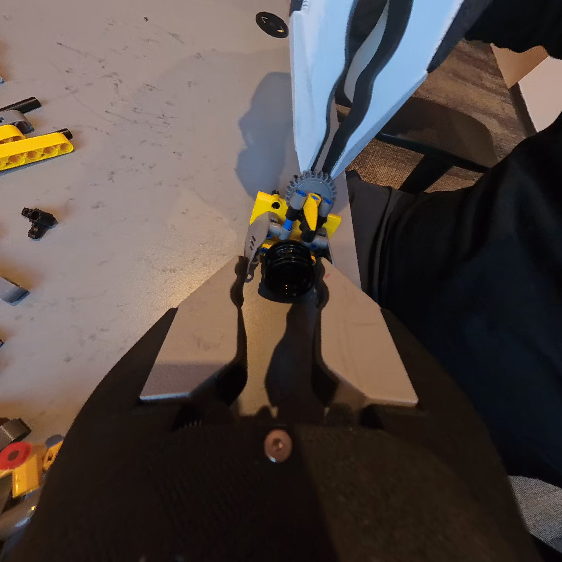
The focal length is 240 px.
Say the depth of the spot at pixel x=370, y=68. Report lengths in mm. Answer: Approximately 107 mm.
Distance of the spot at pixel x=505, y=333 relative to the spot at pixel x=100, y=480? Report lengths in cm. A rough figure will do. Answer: roughly 25 cm
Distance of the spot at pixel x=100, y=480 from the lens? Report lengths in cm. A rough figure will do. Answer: About 5 cm from the camera.
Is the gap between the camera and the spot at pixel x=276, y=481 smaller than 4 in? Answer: Yep
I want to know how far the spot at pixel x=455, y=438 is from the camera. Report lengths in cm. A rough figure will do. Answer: That's 5 cm.
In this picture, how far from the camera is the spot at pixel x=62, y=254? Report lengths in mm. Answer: Depth: 128 mm.
